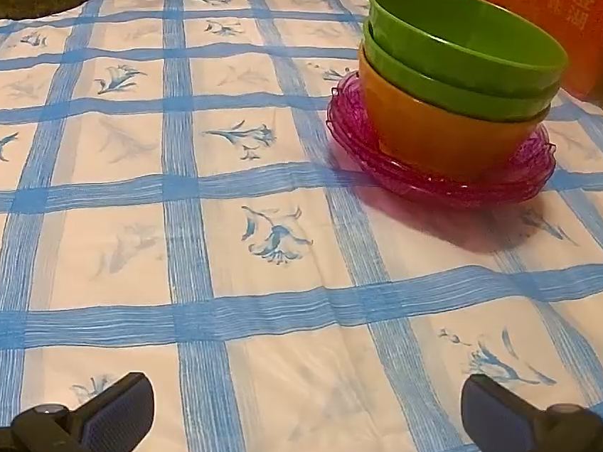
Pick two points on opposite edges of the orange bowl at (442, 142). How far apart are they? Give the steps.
Real size ~ 11.2 cm
Edge pixels: (363, 100), (515, 150)
Apparent size = sqrt((515 - 363)**2 + (150 - 100)**2) = 160 px
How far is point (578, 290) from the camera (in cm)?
34.3
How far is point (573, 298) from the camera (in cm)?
33.7
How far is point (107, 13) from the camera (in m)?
0.588
